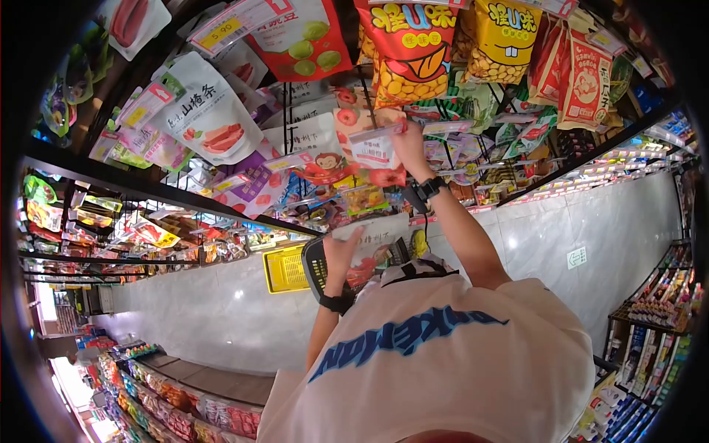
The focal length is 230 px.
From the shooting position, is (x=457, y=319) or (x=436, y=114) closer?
(x=457, y=319)

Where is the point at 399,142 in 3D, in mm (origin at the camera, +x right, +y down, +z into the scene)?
(71, -182, 433)

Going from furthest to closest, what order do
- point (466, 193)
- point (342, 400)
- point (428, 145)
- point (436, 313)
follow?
point (466, 193) → point (428, 145) → point (436, 313) → point (342, 400)

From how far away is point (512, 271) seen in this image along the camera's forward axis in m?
1.436

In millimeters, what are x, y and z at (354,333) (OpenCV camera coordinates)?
(-15, 156, 324)

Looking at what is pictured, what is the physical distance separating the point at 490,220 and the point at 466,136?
970 millimetres

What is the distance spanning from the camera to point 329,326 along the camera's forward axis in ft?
1.564

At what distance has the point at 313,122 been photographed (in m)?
0.457

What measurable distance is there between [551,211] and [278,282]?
7.184 feet

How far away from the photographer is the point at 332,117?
448 mm

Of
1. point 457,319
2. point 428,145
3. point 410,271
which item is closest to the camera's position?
point 457,319

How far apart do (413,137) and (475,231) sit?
0.224 metres

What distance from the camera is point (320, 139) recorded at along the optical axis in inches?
19.94

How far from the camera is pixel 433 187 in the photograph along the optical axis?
0.432 meters

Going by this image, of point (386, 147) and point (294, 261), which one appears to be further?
point (294, 261)

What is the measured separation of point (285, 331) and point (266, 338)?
224 millimetres

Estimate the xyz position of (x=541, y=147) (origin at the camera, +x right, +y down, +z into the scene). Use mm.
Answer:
(719, -341, 661)

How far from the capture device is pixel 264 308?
5.376ft

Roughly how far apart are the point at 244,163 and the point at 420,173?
0.413 metres

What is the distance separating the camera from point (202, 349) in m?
1.771

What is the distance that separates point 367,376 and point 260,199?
51.5 cm

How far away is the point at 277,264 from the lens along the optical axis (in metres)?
1.541

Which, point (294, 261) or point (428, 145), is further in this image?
point (294, 261)
